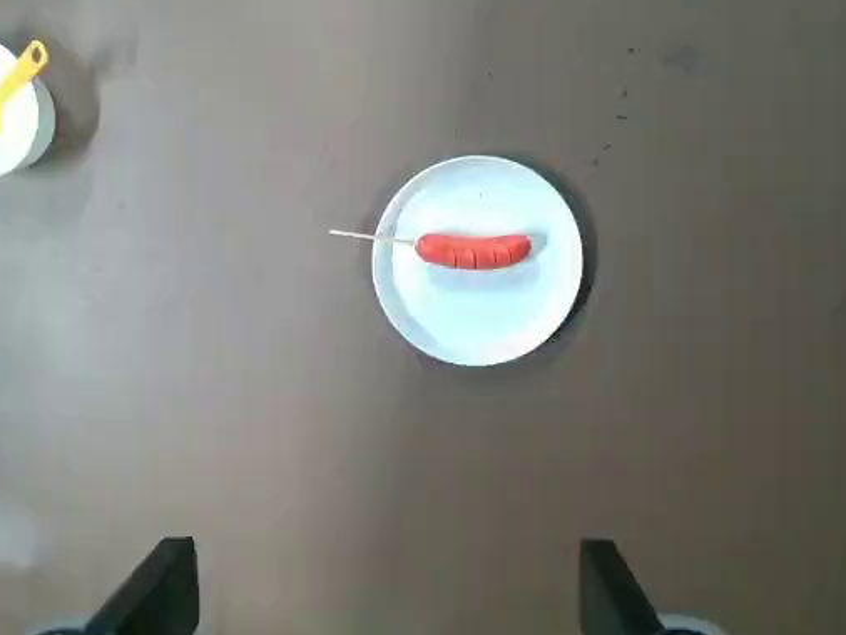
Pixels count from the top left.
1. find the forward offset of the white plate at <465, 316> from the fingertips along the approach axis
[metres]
I'd say 0.439 metres.
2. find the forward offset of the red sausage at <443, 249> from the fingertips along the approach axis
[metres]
I'd say 0.408 metres.
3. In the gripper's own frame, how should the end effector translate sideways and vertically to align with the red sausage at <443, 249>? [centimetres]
Shift 2.0 centimetres right and 6.7 centimetres up.
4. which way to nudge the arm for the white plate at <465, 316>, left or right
Right, judging by the image.
